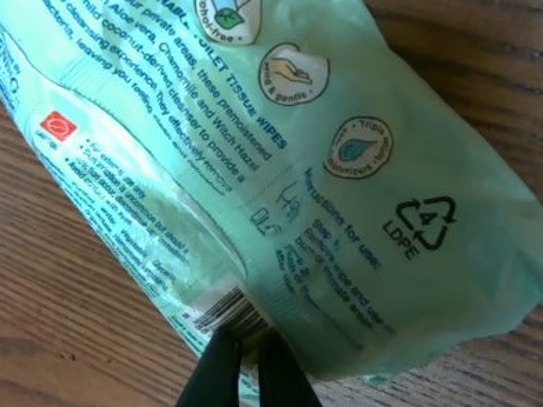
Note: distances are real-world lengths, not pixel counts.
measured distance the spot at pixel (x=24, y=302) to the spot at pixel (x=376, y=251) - 0.125 m.
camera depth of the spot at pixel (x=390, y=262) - 0.075 m.
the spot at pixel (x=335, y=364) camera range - 0.084 m.
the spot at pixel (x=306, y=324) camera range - 0.082 m.
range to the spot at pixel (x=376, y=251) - 0.075 m.
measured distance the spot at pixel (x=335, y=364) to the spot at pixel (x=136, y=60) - 0.066 m.
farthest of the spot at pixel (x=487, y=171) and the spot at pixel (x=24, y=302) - The spot at pixel (x=24, y=302).
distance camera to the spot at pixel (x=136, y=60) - 0.076 m.
